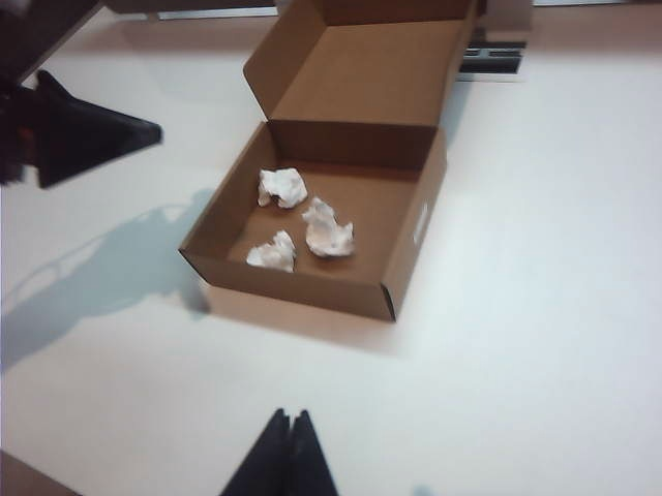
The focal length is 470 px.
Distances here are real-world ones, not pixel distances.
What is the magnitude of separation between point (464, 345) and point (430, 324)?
3.3 centimetres

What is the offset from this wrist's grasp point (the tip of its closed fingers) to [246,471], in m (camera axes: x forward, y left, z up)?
(-0.017, 0.006, -0.001)

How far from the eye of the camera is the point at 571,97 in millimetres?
505

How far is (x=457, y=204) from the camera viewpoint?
18.20 inches

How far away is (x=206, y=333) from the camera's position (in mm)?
449

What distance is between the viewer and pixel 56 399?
0.449 m

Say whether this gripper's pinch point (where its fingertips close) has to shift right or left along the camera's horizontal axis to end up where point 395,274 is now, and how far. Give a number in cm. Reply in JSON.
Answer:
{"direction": "right", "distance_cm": 5.6}

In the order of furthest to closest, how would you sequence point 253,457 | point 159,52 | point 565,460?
1. point 159,52
2. point 565,460
3. point 253,457

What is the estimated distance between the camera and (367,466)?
34.2cm

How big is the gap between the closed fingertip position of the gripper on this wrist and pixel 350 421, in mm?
287

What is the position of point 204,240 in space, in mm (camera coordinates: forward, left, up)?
(460, 130, 6)

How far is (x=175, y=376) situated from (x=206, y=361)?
3.1 centimetres

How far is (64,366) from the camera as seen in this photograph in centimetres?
47.1

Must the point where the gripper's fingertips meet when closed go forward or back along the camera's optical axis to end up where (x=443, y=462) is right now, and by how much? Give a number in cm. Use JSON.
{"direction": "forward", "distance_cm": 23.5}

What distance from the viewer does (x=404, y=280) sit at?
404 millimetres

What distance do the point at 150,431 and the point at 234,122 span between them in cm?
40.5

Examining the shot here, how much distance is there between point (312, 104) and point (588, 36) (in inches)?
13.26

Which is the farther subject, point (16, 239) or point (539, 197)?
point (16, 239)

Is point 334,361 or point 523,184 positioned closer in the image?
point 334,361

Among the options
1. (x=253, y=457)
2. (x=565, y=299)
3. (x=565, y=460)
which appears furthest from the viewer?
(x=565, y=299)

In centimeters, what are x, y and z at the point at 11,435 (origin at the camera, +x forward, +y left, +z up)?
(43.8, 30.4, -17.7)

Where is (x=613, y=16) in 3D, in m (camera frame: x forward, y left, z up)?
(0.565, -0.333, 0.277)

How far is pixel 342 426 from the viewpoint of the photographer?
364 millimetres

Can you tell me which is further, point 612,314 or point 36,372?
point 36,372

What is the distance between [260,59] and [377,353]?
336 mm

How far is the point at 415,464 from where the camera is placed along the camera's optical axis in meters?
0.334

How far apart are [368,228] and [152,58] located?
0.581 meters
